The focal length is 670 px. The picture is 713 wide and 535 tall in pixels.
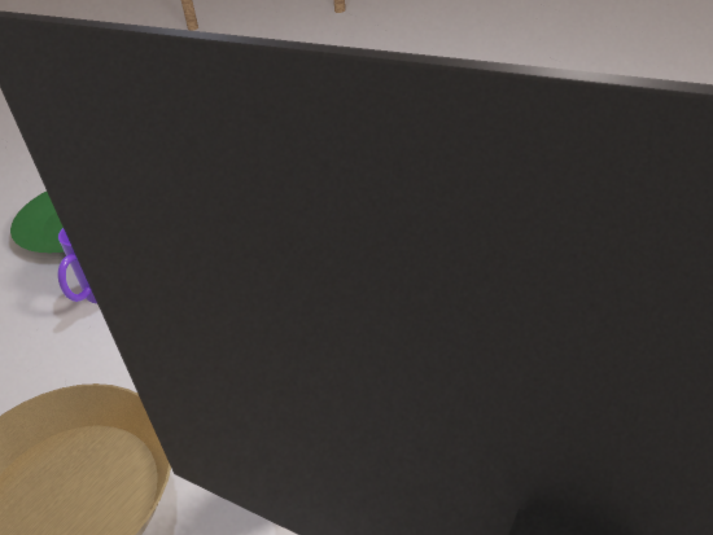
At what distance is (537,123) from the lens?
0.677 feet

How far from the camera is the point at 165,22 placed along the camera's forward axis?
178.6 cm

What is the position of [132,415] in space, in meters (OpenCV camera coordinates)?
(-0.247, 0.163, 0.721)

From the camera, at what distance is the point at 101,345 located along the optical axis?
845mm

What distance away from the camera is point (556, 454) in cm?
29.4

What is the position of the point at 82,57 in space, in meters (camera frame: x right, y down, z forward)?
(-0.117, -0.090, 0.283)

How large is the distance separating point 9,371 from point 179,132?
2.220 feet

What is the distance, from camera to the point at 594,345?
9.76 inches

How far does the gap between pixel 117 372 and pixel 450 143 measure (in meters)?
0.688

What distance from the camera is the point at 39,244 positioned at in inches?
39.85

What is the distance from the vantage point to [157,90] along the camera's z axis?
0.897 ft

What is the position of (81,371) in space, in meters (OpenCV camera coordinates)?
(-0.343, 0.129, 0.812)

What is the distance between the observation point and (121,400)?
0.726m

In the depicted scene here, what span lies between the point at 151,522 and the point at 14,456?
190mm

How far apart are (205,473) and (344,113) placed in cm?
35.7

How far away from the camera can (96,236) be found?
1.202ft
